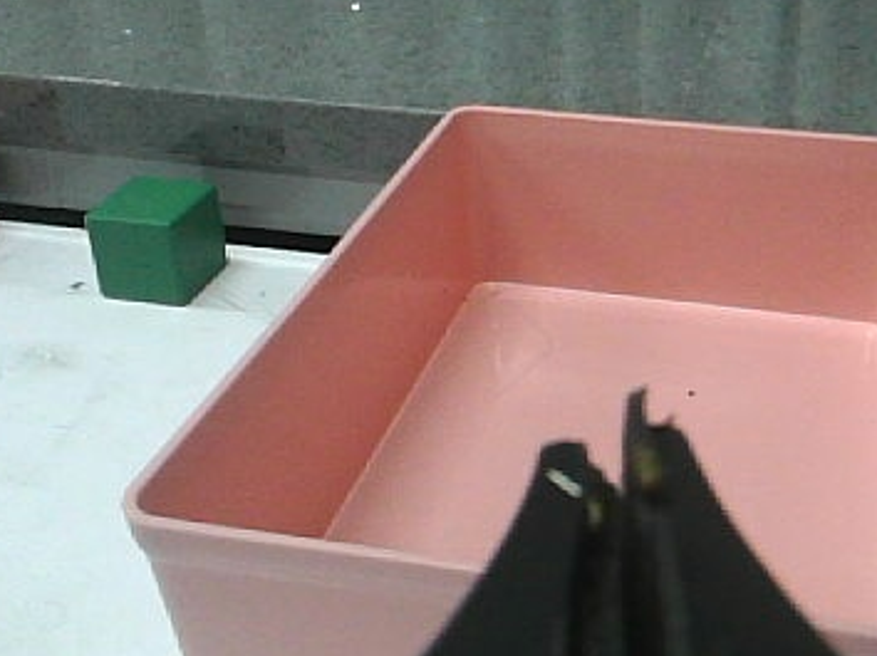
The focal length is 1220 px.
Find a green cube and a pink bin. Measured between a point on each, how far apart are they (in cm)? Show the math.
Green cube: pixel (159, 238), depth ≈ 62.3 cm
Pink bin: pixel (548, 263), depth ≈ 63.8 cm
Difference across the image ≈ 19.8 cm
Depth difference = 63.8 - 62.3 = 1.5 cm
Distance = sqrt(difference across the image^2 + depth difference^2) = sqrt(19.8^2 + 1.5^2) = 19.9 cm
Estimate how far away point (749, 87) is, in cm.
67.0
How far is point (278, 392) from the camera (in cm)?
43.6
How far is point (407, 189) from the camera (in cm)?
54.4
